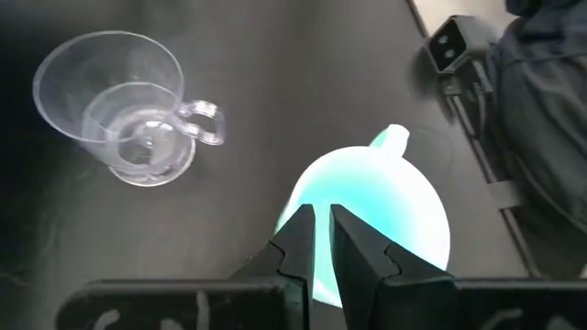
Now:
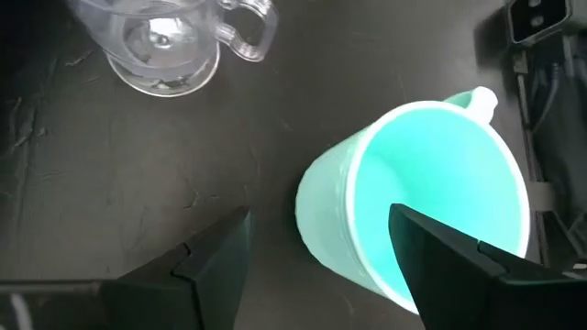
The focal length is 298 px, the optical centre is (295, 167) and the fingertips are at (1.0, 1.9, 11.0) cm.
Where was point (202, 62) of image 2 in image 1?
[181, 152]
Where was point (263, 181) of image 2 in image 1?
[247, 237]
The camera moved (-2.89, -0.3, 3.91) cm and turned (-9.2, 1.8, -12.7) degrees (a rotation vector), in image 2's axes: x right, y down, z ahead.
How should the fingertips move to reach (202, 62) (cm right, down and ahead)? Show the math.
In image 1: (181, 152)
Lens distortion: small
Corrected for the turn = (181, 152) rotated by (9.2, -1.8, 12.7) degrees = (179, 76)
Shift in x = 179 - 202 = -23 px
Pixels from centre = 179 - 295 = -116 px
Depth = (focal length * move right - pixels from centre * move ahead) / shift = (298 * (-2.89) - (-116) * 3.91) / (-23) = (-861.22 - (-453.56)) / (-23) = -407.66 / (-23) = 17.7 cm
Right of the camera = (x - centre x) * depth / focal length = (202 - 295) * 17.7 / 298 = -5.5 cm
Down from the camera = (y - centre y) * depth / focal length = (62 - 167) * 17.7 / 298 = -6.2 cm
Offset = (right, down, depth) - fingertips = (-5.5, -6.2, 17.7) - (1.0, 1.9, 11.0) = (-6.5, -8.1, 6.7) cm
Between the fingers? no
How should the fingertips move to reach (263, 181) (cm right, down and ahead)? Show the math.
In image 1: (247, 237)
Lens distortion: small
Corrected for the turn = (247, 237) rotated by (9.2, -1.8, 12.7) degrees = (230, 176)
Shift in x = 230 - 263 = -33 px
Pixels from centre = 230 - 295 = -65 px
Depth = (focal length * move right - pixels from centre * move ahead) / shift = (298 * (-2.89) - (-65) * 3.91) / (-33) = (-861.22 - (-254.15)) / (-33) = -607.07 / (-33) = 18.4 cm
Right of the camera = (x - centre x) * depth / focal length = (263 - 295) * 18.4 / 298 = -2.0 cm
Down from the camera = (y - centre y) * depth / focal length = (181 - 167) * 18.4 / 298 = 0.9 cm
Offset = (right, down, depth) - fingertips = (-2.0, 0.9, 18.4) - (1.0, 1.9, 11.0) = (-3.0, -1.0, 7.4) cm
Between the fingers? no
